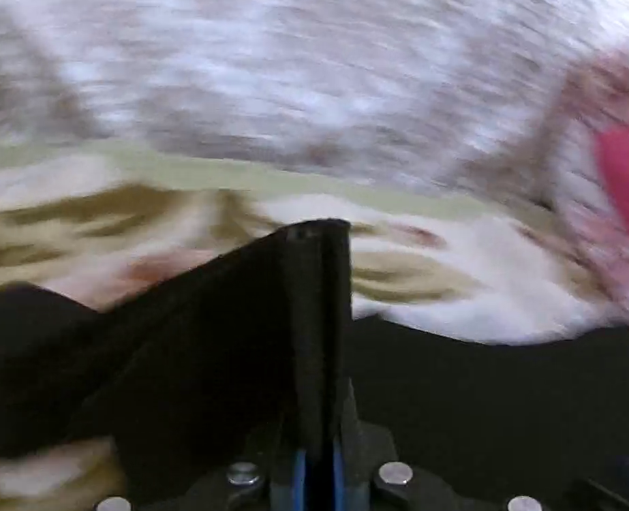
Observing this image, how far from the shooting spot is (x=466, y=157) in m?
0.56

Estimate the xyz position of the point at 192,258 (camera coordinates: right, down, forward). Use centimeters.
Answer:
(-9.6, 0.2, 31.9)

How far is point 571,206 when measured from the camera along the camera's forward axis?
560 millimetres

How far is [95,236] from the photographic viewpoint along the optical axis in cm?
30.9

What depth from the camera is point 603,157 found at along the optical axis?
0.49 m

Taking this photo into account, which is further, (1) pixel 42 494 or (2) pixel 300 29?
(2) pixel 300 29

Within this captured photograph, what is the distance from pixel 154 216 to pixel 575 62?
2.013 feet

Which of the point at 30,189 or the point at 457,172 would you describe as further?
the point at 457,172

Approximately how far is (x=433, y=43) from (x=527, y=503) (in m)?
0.51

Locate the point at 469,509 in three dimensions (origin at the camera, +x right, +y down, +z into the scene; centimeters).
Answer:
(3.0, 4.8, 6.5)

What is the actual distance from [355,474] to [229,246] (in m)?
0.28

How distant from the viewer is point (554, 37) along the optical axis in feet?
1.56

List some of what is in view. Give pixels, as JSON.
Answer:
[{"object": "pants", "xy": [213, 351]}]

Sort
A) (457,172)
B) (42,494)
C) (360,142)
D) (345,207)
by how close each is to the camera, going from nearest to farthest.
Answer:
(42,494) < (345,207) < (360,142) < (457,172)

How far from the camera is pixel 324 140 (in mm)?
492

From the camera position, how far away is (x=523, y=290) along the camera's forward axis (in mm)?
399

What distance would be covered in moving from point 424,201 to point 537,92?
254mm

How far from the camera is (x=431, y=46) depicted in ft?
1.51
